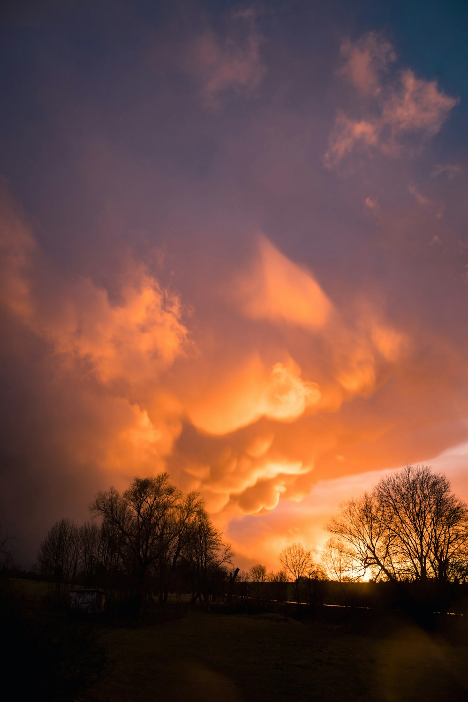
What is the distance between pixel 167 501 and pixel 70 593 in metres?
15.6

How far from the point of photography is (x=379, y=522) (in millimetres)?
39767

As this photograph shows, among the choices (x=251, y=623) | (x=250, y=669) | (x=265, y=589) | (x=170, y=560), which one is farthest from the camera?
(x=265, y=589)

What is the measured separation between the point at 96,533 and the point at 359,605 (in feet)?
153

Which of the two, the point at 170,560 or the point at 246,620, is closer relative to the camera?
the point at 246,620

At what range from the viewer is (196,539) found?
213ft

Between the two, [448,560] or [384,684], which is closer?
[384,684]

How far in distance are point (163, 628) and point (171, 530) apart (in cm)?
2204

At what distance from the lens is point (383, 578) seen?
36773 millimetres

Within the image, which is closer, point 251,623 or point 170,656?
point 170,656

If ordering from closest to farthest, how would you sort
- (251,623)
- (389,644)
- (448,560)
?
(389,644) < (448,560) < (251,623)

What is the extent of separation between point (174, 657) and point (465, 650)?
19.8m

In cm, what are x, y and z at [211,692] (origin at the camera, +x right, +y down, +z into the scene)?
(-85, 1320, 1498)

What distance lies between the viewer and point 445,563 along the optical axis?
114 feet

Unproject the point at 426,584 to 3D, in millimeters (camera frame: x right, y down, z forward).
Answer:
(16870, 20654, 34248)

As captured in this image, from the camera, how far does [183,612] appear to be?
1788 inches

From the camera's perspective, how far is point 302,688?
53.3ft

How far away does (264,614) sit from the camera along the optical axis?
5138cm

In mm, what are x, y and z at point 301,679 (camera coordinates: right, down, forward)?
(3071, 15029, 17735)

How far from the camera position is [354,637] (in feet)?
108

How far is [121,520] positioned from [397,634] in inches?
1385

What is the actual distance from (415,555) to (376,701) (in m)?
26.9

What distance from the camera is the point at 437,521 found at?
3821 cm
